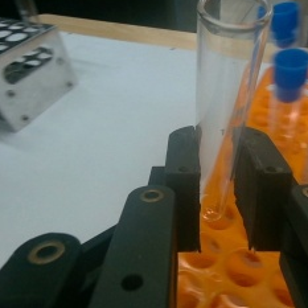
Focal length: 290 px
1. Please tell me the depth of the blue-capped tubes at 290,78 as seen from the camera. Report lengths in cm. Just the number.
11.2
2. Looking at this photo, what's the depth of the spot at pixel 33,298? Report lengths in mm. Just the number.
51
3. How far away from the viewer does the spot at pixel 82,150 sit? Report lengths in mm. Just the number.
289
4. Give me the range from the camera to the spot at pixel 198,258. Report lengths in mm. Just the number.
141
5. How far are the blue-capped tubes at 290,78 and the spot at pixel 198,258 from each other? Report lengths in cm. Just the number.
9.4
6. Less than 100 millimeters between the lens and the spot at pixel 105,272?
yep
